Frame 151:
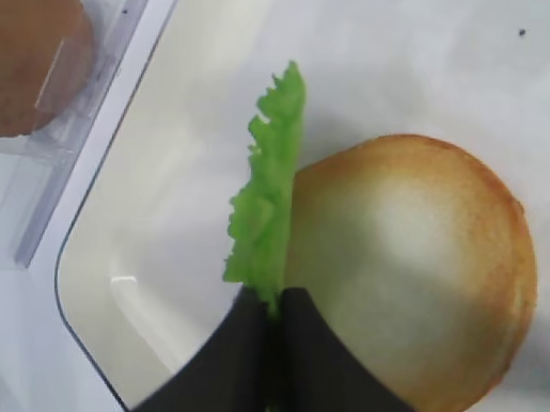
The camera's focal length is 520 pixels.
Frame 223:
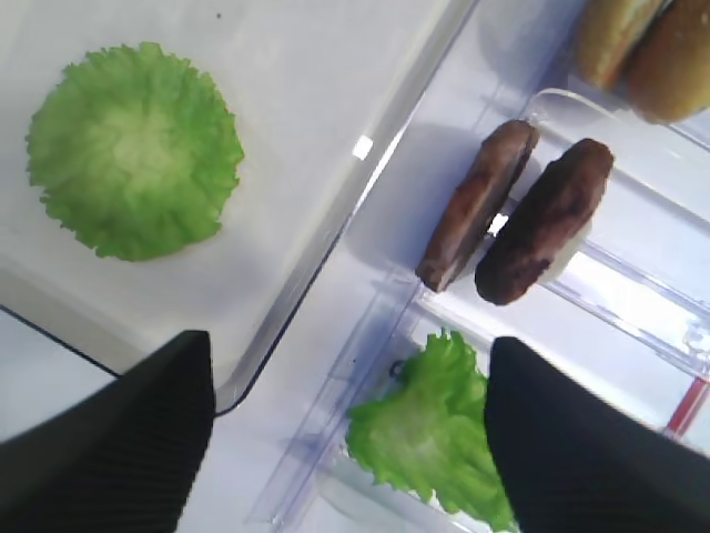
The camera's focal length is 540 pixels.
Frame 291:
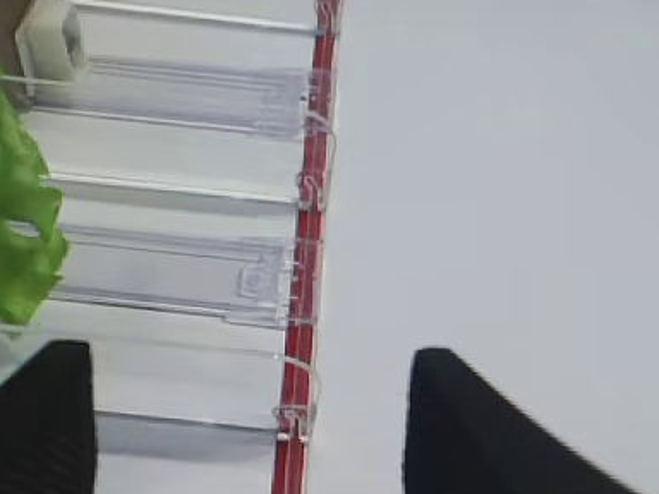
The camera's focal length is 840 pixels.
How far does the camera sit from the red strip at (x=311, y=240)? approximately 35.3 centimeters
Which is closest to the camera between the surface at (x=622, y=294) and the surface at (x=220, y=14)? the surface at (x=622, y=294)
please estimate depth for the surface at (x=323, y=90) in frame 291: approximately 40.6 centimeters
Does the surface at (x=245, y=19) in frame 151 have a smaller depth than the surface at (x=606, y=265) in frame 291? yes
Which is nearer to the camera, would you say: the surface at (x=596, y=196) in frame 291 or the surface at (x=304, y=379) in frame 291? the surface at (x=304, y=379) in frame 291
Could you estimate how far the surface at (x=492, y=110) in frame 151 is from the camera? approximately 16.7 centimeters
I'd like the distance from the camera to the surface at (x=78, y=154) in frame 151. approximately 29.8 centimeters
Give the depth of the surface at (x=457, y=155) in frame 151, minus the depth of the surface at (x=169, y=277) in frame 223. -16.0 centimeters
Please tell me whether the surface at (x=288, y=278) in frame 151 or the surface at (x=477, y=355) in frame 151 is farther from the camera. the surface at (x=288, y=278) in frame 151
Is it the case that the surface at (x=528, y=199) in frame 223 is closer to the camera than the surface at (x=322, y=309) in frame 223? yes
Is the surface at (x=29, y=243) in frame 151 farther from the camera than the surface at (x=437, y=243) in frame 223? yes
